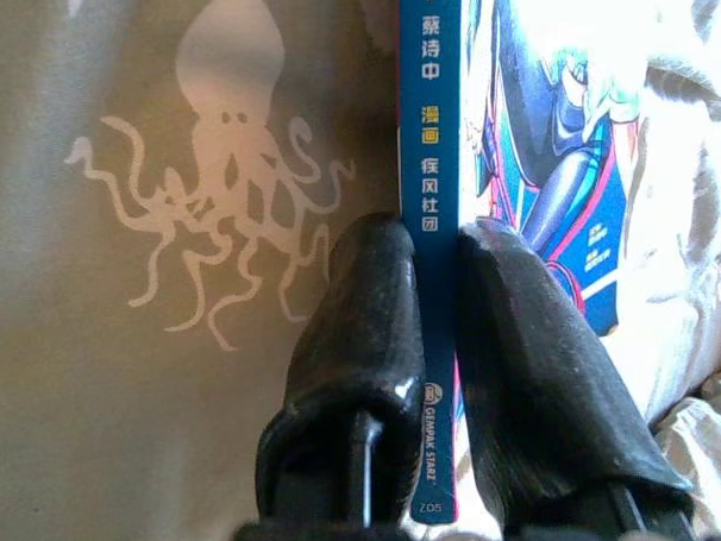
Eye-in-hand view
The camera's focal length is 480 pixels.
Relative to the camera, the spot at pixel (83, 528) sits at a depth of 99 mm.
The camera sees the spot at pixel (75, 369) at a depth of 86 mm.
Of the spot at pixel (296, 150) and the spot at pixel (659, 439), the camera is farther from the spot at pixel (659, 439).
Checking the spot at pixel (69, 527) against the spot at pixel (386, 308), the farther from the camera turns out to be the spot at pixel (69, 527).
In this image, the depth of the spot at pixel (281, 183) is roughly 93 mm.
